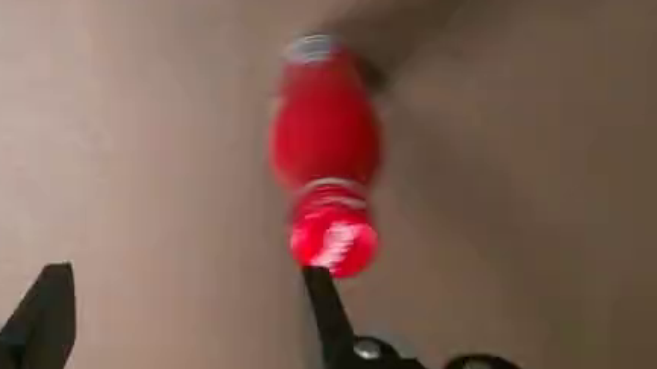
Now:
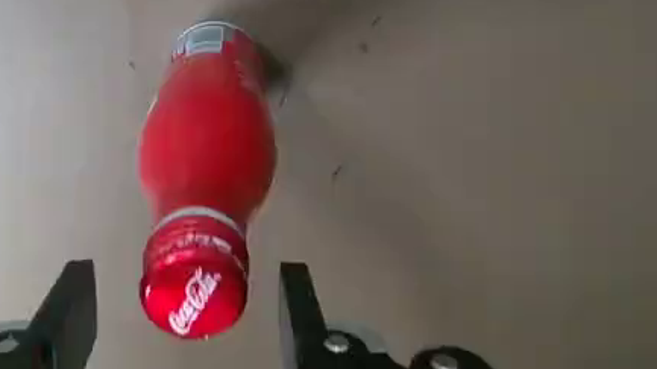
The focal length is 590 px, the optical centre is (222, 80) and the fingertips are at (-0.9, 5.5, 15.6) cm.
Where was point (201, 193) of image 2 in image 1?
[329, 169]
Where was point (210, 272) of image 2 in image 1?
[345, 225]
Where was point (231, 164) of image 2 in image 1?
[352, 149]
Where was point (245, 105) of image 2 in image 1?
[355, 99]
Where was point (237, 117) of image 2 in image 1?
[350, 109]
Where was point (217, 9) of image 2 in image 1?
[322, 24]
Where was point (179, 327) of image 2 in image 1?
[325, 266]
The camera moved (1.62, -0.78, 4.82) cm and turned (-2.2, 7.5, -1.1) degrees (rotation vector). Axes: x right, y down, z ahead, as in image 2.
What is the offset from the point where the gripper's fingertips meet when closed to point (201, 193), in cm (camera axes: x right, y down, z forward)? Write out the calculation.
In image 1: (329, 169)
Lens distortion: small
Without the rotation = (329, 169) rotated by (2.2, -7.5, 1.1) degrees = (249, 146)
Parallax in x = 249 − 201 = 48 px
Pixels from centre = 249 − 222 = 27 px
Depth = (focal length × move right − pixels from centre × move ahead) ÷ parallax = (590 × 1.62 − 27 × 4.82) ÷ 48 = (955.8 − 130.14) ÷ 48 = 825.66 ÷ 48 = 17.2 cm
Right of the camera = (x − centre x) × depth ÷ focal length = (201 − 222) × 17.2 ÷ 590 = -0.6 cm
Down from the camera = (y − centre y) × depth ÷ focal length = (193 − 80) × 17.2 ÷ 590 = 3.3 cm
Offset = (right, down, depth) − fingertips = (-0.6, 3.3, 17.2) − (-0.9, 5.5, 15.6) = (0.3, -2.2, 1.6) cm
If I closed now, would that point be between the fingertips? no
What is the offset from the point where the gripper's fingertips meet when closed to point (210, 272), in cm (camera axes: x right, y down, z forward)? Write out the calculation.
In image 1: (345, 225)
Lens distortion: small
Without the rotation = (345, 225) rotated by (2.2, -7.5, 1.1) degrees = (263, 200)
Parallax in y = 200 − 272 = -72 px
Pixels from centre = 200 − 80 = 120 px
Depth = (focal length × move down − pixels from centre × move ahead) ÷ parallax = (590 × (-0.78) − 120 × 4.82) ÷ (-72) = (-460.2 − 578.4) ÷ (-72) = -1038.6 ÷ (-72) = 14.4 cm
Right of the camera = (x − centre x) × depth ÷ focal length = (210 − 222) × 14.4 ÷ 590 = -0.3 cm
Down from the camera = (y − centre y) × depth ÷ focal length = (272 − 80) × 14.4 ÷ 590 = 4.7 cm
Offset = (right, down, depth) − fingertips = (-0.3, 4.7, 14.4) − (-0.9, 5.5, 15.6) = (0.6, -0.8, -1.2) cm
If I closed now, would that point be between the fingertips? yes
